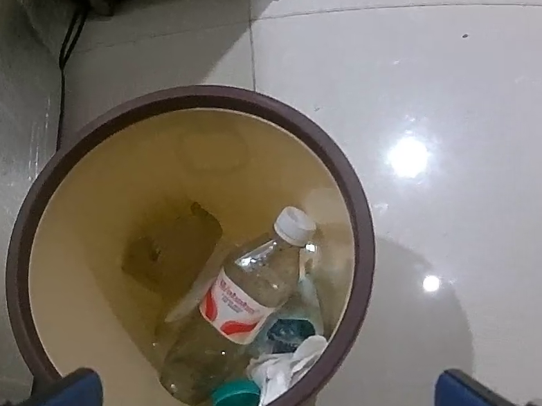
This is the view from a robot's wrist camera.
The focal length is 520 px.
### Wider than 12 cm? I mean the brown paper scrap.
Nope.

### How far are the teal lid @ x=236, y=398 and the brown paper scrap @ x=169, y=248 from each other (centimetres)? Digits only.
16.4

